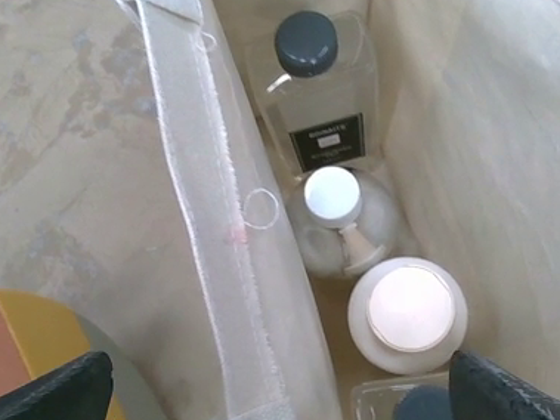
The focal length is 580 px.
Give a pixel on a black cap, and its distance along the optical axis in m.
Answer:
(306, 43), 0.331 m

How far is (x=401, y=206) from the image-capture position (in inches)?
18.21

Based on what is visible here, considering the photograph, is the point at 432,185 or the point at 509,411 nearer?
the point at 509,411

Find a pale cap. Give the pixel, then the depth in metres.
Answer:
(333, 203), 0.313 metres

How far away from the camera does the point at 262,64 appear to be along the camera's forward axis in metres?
0.35

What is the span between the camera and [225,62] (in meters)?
0.24

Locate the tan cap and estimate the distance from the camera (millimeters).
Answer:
(410, 314), 300 millimeters

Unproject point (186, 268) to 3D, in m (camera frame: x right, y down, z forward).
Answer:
(-0.079, 0.051, 0.494)

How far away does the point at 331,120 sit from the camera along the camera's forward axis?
0.38 m

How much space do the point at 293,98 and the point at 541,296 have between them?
181mm

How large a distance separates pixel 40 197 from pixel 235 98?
1.181 ft

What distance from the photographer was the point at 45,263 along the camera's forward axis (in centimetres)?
51.9

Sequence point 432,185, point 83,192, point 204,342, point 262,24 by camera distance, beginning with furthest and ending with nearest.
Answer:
point 83,192 > point 204,342 > point 432,185 > point 262,24

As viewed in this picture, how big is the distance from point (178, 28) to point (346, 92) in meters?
0.15

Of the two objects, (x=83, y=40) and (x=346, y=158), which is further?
(x=83, y=40)

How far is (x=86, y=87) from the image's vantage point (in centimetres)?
56.6

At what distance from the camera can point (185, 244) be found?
0.50m

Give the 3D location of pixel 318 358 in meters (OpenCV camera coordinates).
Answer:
(0.016, 0.061, 0.230)

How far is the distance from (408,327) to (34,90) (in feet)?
1.47

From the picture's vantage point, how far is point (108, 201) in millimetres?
526
